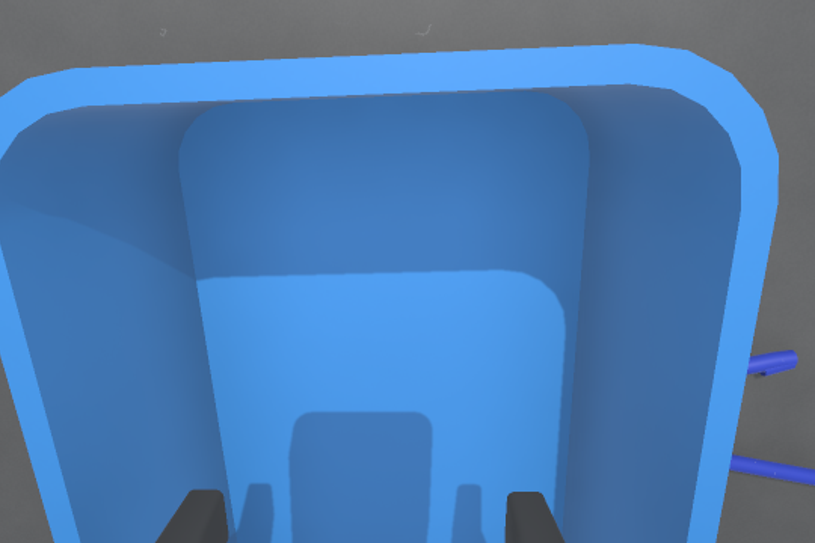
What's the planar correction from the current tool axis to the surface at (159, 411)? 58 mm to the left and 9 mm up, roughly.
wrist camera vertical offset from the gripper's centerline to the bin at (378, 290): That's 32 mm up, gripper frame.
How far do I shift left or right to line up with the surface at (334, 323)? Roughly 14 mm to the left.
